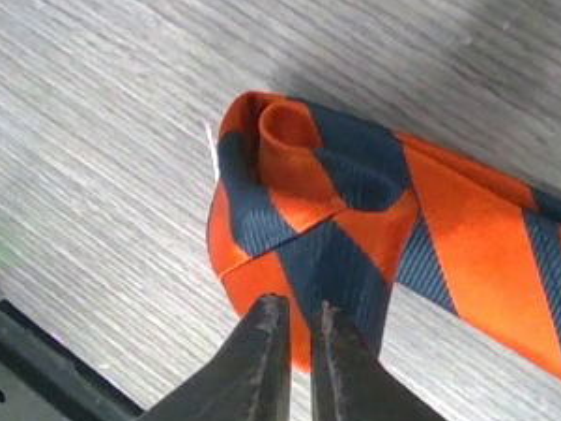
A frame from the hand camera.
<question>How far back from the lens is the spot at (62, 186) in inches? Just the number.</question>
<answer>10.2</answer>
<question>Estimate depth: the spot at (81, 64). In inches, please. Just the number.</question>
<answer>9.4</answer>
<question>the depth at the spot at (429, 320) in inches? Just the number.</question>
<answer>8.3</answer>
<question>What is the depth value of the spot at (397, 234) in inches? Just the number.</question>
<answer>6.0</answer>
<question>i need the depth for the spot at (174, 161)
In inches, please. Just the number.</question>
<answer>9.2</answer>
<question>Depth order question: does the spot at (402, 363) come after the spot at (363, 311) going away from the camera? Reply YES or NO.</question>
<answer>YES</answer>
